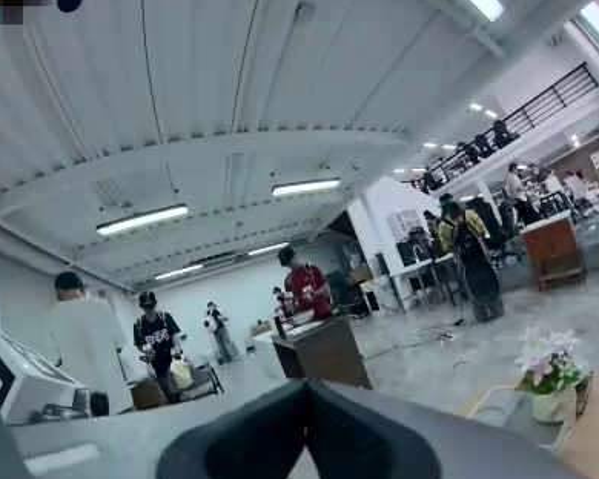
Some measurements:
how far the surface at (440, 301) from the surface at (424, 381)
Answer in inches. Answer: roughly 102.3 in
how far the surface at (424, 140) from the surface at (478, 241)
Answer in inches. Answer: roughly 82.8 in
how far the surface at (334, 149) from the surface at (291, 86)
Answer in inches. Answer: roughly 58.6 in
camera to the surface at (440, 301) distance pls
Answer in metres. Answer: roughly 3.650 m
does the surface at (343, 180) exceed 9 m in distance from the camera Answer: no
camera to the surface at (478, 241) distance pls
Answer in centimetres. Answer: roughly 206.1 cm
